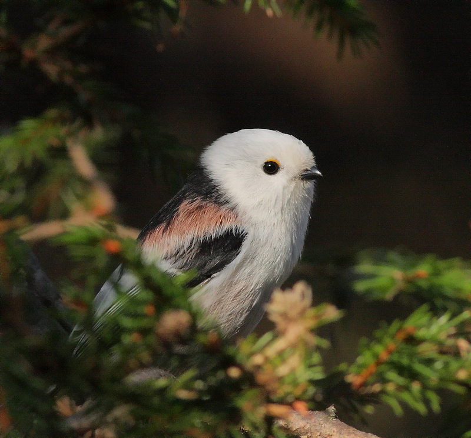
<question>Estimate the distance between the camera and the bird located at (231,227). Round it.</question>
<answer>7 in.</answer>
